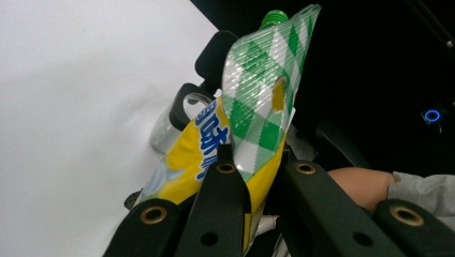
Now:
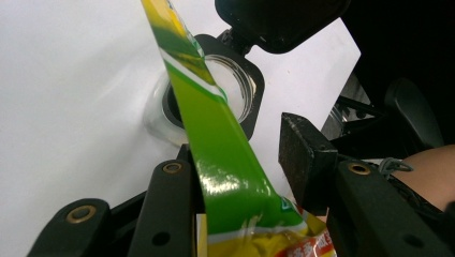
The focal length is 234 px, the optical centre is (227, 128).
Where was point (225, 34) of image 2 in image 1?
[202, 84]
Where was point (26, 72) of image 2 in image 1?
[80, 110]
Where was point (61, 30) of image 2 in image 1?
[100, 89]
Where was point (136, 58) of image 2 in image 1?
[144, 106]
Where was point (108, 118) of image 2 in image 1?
[128, 139]
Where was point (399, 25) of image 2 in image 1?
[327, 98]
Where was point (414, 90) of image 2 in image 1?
[334, 126]
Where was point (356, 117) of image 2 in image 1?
hidden
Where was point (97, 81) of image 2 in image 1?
[120, 117]
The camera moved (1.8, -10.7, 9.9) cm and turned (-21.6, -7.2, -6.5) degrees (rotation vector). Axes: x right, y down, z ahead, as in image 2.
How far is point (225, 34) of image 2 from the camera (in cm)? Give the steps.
Match in image 1: (202, 84)
Lens distortion: small
With the camera's turn undone = (202, 84) rotated by (21.6, 7.2, 6.5) degrees = (242, -20)
Parallax in y = -20 - 34 = -54 px
Pixels from centre = -20 - 128 = -148 px
Depth = (focal length * move down - pixels from centre * move ahead) / parallax = (234 * (-10.7) - (-148) * 9.9) / (-54) = (-2503.8 - (-1465.2)) / (-54) = -1038.6 / (-54) = 19.2 cm
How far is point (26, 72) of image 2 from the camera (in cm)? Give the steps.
Match in image 1: (80, 110)
Lens distortion: small
With the camera's turn undone = (80, 110) rotated by (21.6, 7.2, 6.5) degrees = (112, 2)
Parallax in x = 112 - 26 = 86 px
Pixels from centre = 112 - 227 = -115 px
Depth = (focal length * move right - pixels from centre * move ahead) / parallax = (234 * 1.8 - (-115) * 9.9) / 86 = (421.2 - (-1138.5)) / 86 = 1559.7 / 86 = 18.1 cm
